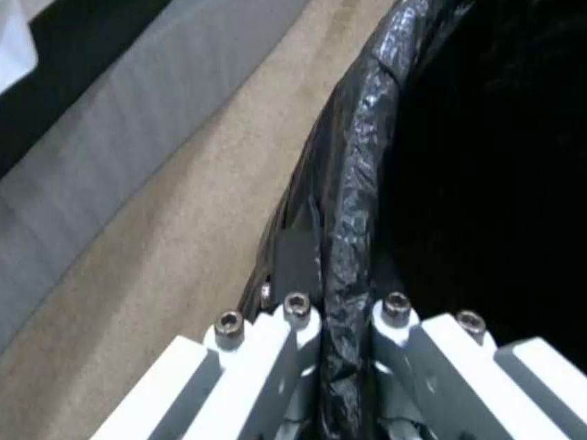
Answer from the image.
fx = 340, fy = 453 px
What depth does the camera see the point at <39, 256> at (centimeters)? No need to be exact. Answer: 45 cm from the camera.
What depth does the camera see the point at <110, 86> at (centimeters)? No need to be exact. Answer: 46 cm from the camera.
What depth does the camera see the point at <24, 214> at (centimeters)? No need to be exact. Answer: 41 cm from the camera.
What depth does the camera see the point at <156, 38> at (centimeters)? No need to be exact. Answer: 49 cm from the camera.
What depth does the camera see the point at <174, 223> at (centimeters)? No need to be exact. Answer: 55 cm from the camera.
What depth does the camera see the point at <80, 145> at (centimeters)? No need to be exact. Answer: 45 cm from the camera.
